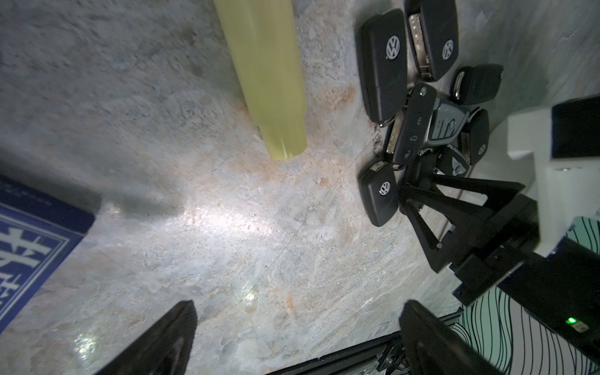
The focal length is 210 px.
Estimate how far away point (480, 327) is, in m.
0.603
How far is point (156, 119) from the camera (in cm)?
10.3
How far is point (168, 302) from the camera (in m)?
0.143
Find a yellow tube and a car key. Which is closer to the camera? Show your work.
Yellow tube: pixel (257, 22), depth: about 8.3 cm
Car key: pixel (478, 80), depth: about 19.9 cm
Depths: 8.3 < 19.9
Closer: yellow tube
